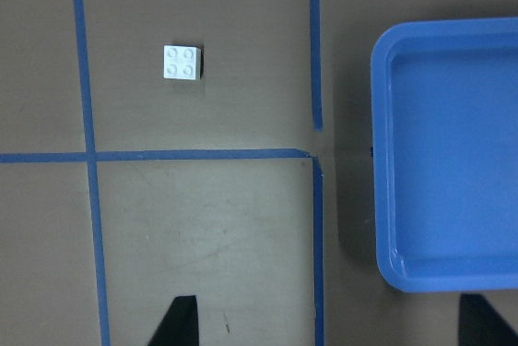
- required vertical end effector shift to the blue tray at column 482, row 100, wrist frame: 2.8 in up
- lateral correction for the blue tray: right
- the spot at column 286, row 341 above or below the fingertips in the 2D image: below
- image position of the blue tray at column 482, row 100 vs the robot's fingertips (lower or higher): higher
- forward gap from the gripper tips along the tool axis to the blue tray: 11.5 in
